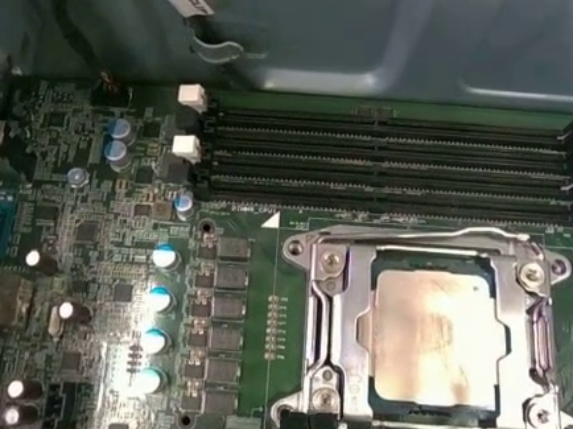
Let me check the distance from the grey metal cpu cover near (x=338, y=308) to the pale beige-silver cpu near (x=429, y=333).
About 1.2 inches
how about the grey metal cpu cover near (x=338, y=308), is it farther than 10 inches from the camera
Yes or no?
No
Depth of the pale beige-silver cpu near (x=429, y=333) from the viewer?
About 6.7 inches
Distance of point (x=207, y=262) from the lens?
About 7.2 inches
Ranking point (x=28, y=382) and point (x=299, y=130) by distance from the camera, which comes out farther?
Point (x=299, y=130)
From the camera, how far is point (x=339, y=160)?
About 7.7 inches
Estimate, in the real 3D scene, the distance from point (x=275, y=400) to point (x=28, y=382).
About 3.1 inches
